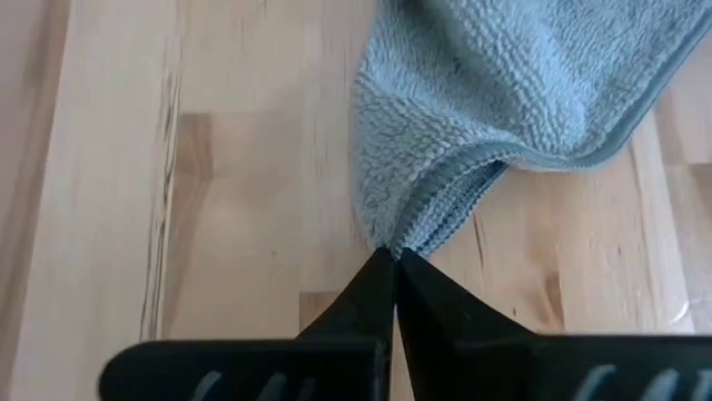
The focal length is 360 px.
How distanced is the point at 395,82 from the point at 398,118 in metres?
0.016

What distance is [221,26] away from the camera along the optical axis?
13.9 centimetres

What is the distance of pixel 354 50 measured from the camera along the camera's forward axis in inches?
5.49

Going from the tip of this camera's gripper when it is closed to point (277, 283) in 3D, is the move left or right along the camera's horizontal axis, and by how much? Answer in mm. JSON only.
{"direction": "left", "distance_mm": 39}

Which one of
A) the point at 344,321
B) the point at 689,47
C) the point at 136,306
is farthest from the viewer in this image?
the point at 689,47

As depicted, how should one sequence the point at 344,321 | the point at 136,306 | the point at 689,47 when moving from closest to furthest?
the point at 344,321
the point at 136,306
the point at 689,47

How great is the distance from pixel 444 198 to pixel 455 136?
0.021m

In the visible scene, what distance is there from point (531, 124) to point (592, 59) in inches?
1.59

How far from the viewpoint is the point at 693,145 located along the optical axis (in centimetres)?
13.7

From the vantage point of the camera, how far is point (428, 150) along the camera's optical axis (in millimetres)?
119

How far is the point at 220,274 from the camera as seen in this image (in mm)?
122

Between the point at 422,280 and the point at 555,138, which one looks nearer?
the point at 422,280

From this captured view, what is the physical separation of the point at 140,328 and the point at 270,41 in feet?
0.367

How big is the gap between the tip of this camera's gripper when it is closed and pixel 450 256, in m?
0.026

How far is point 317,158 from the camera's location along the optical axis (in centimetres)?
13.1

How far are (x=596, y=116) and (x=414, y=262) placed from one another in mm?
96

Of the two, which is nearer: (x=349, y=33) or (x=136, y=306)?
(x=136, y=306)

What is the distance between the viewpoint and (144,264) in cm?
12.1

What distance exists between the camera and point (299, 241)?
0.125 m

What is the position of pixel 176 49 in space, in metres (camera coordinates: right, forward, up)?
(-0.071, 0.137, 0.058)

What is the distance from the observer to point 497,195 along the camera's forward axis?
131 millimetres

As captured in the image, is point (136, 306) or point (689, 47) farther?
point (689, 47)

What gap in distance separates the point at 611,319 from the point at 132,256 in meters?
0.165

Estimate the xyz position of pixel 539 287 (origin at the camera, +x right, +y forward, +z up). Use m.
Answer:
(0.061, 0.125, -0.030)

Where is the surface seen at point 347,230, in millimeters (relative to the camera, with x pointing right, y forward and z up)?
(-5, 126, -10)

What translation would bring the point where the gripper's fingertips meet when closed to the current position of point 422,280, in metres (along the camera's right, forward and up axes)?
(0.003, -0.028, 0.001)

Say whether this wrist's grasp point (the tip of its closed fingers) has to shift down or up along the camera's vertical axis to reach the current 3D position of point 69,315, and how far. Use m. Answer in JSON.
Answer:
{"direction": "down", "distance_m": 0.019}
